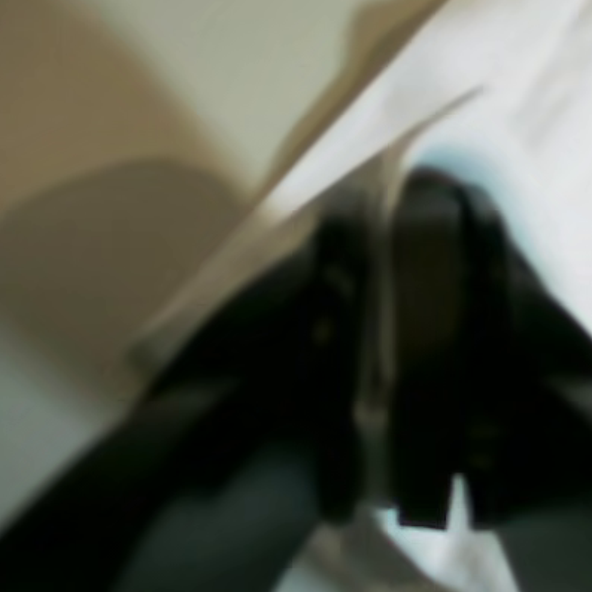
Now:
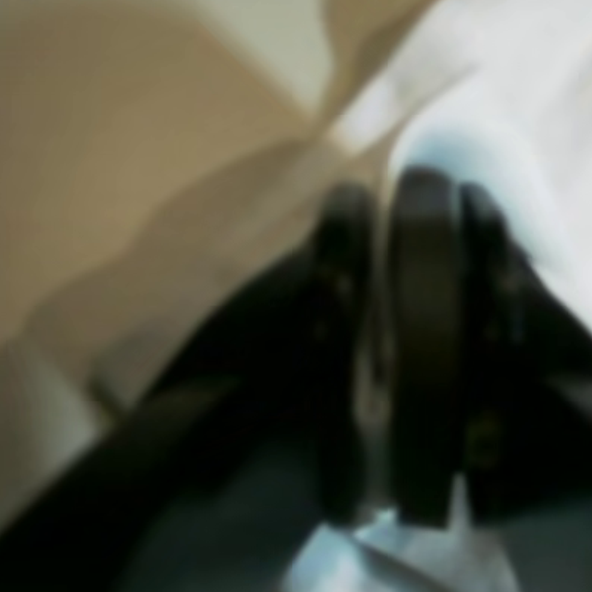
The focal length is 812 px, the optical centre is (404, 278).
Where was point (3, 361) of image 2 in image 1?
[140, 202]
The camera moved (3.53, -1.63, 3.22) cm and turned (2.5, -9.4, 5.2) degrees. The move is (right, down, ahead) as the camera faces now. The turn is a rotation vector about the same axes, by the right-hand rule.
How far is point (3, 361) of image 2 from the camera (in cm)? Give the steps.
Match in image 1: (140, 202)
Lens distortion: small
With the camera's turn undone = (140, 202) rotated by (-2.5, 9.4, -5.2) degrees = (277, 257)
Shift in x = 277 − 3 = 274 px
Pixels from centre = 277 − 404 = -127 px
Depth = (focal length × move right − pixels from centre × move ahead) ÷ shift = (812 × 3.53 − (-127) × 3.22) ÷ 274 = (2866.36 − (-408.94)) ÷ 274 = 3275.3 ÷ 274 = 12.0 cm
